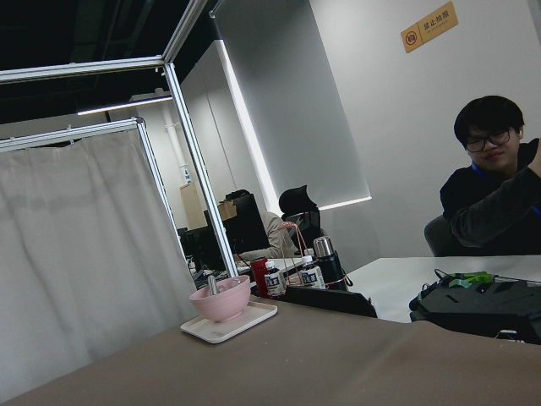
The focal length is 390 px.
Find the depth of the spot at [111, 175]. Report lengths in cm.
187

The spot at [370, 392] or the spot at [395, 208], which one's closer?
spot at [370, 392]

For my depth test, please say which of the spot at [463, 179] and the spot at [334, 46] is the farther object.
spot at [334, 46]

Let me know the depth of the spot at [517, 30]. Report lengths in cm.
220

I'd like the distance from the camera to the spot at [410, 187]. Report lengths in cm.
312

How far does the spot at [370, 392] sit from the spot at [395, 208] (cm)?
287

